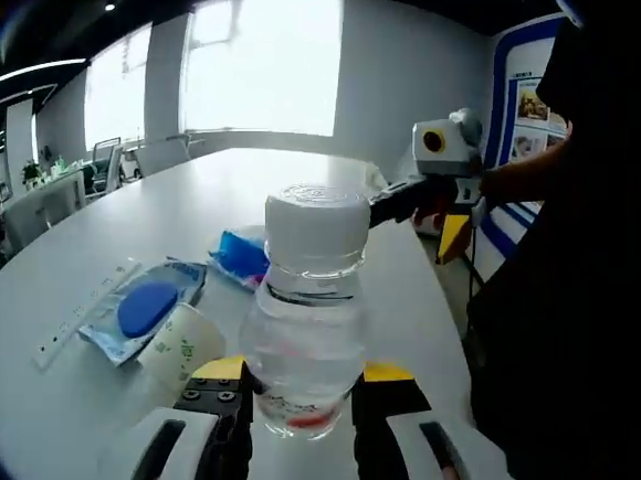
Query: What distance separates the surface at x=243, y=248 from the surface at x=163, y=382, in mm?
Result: 259 millimetres.
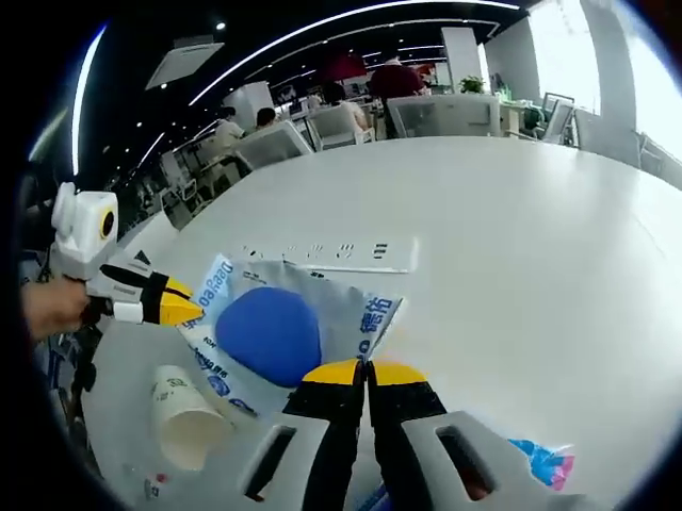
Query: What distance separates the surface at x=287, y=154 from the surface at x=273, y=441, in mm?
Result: 975 millimetres.
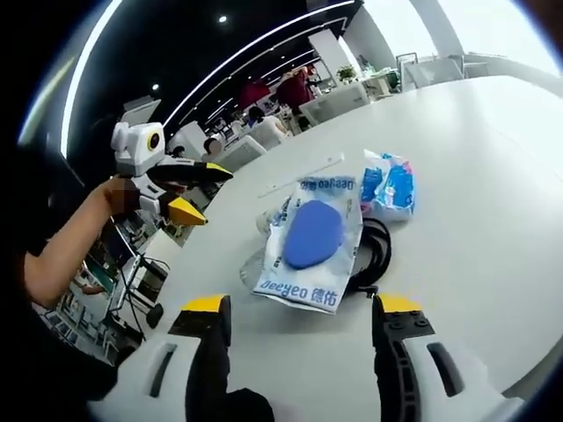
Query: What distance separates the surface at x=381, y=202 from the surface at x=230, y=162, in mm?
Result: 1196 millimetres.
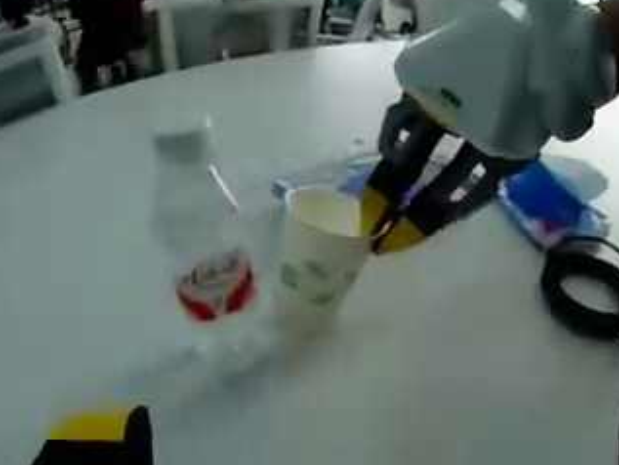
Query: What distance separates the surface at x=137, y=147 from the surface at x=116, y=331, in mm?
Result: 352 millimetres.
